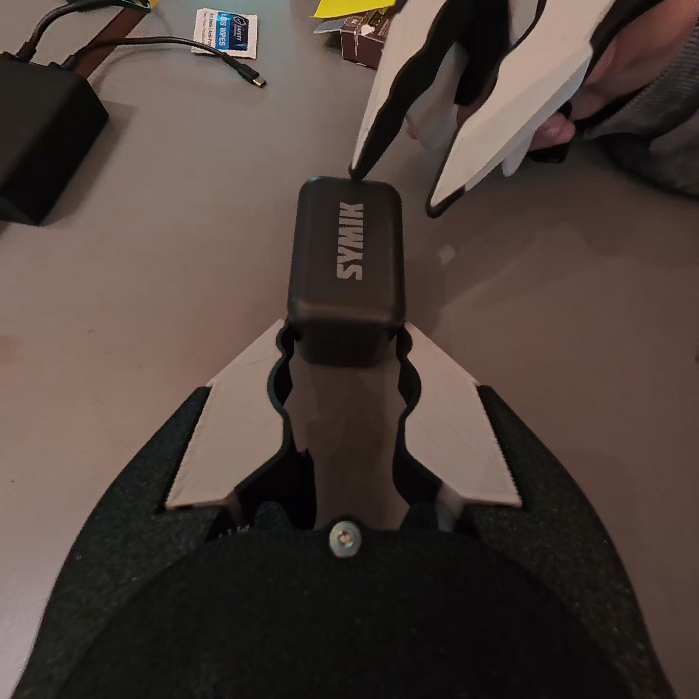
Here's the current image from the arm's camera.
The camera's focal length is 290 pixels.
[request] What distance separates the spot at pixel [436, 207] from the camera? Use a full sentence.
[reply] Measured from the camera, the spot at pixel [436, 207] is 11.5 cm away.
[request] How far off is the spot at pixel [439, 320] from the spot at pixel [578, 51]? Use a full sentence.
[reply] Going straight from the spot at pixel [578, 51] to the spot at pixel [439, 320] covers 11.8 cm.
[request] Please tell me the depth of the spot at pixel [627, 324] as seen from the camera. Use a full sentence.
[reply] The distance between the lens and the spot at pixel [627, 324] is 19.1 cm.
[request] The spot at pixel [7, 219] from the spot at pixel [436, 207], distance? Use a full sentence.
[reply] The distance from the spot at pixel [7, 219] to the spot at pixel [436, 207] is 24.5 cm.
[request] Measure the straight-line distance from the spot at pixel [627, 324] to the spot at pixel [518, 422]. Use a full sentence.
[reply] Measured in 3D, the distance from the spot at pixel [627, 324] to the spot at pixel [518, 422] is 17.9 cm.
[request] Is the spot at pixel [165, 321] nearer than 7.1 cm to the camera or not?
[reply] no
